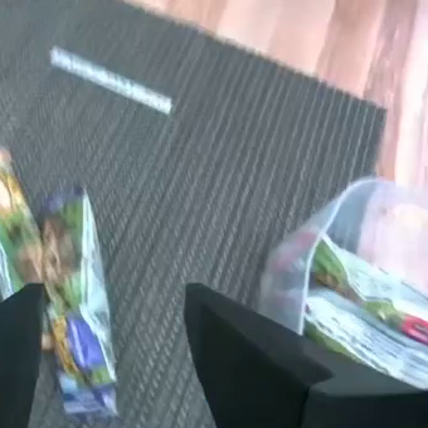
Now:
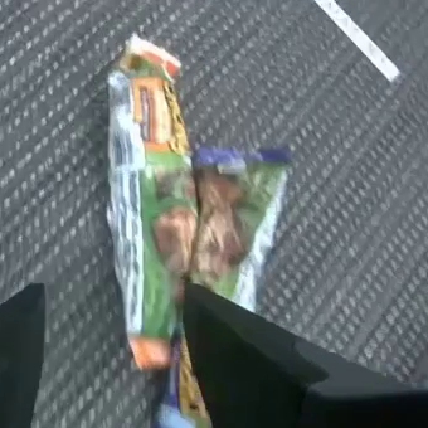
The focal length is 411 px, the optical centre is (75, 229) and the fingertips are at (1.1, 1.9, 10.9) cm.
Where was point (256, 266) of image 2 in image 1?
[91, 263]
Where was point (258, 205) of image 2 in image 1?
[75, 223]
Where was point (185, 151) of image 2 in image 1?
[25, 208]
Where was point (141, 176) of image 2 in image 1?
out of view
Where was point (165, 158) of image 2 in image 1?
[11, 216]
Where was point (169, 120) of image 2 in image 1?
[7, 192]
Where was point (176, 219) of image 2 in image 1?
[27, 252]
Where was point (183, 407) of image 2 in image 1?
[66, 369]
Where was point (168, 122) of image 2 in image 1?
[7, 194]
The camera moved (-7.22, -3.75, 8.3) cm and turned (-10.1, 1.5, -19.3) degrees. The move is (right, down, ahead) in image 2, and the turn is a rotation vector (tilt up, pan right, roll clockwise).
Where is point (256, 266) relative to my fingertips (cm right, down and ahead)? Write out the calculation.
Match in image 1: (91, 263)
Lens distortion: small
Without the rotation = (91, 263) rotated by (10.1, -1.5, 19.3) degrees = (80, 193)
Parallax in x = 80 - 256 = -176 px
Pixels from centre = 80 - 75 = 5 px
Depth = (focal length · move right - pixels from centre · move ahead) / parallax = (411 · (-7.22) - 5 · 8.3) / (-176) = (-2967.42 - 41.5) / (-176) = -3008.92 / (-176) = 17.1 cm
Right of the camera = (x - centre x) · depth / focal length = (256 - 75) · 17.1 / 411 = 7.5 cm
Down from the camera = (y - centre y) · depth / focal length = (266 - 229) · 17.1 / 411 = 1.5 cm
From the fingertips = (right, down, depth) - fingertips = (7.5, 1.5, 17.1) - (1.1, 1.9, 10.9) = (6.4, -0.4, 6.2) cm
If I closed now, would that point be between the fingertips? no
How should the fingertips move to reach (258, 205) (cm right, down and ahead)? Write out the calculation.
Match in image 1: (75, 223)
Lens distortion: small
Without the rotation = (75, 223) rotated by (10.1, -1.5, 19.3) degrees = (79, 149)
Parallax in x = 79 - 258 = -179 px
Pixels from centre = 79 - 75 = 4 px
Depth = (focal length · move right - pixels from centre · move ahead) / parallax = (411 · (-7.22) - 4 · 8.3) / (-179) = (-2967.42 - 33.2) / (-179) = -3000.62 / (-179) = 16.8 cm
Right of the camera = (x - centre x) · depth / focal length = (258 - 75) · 16.8 / 411 = 7.5 cm
Down from the camera = (y - centre y) · depth / focal length = (205 - 229) · 16.8 / 411 = -1.0 cm
From the fingertips = (right, down, depth) - fingertips = (7.5, -1.0, 16.8) - (1.1, 1.9, 10.9) = (6.4, -2.9, 5.9) cm
If I closed now, would that point be between the fingertips? no
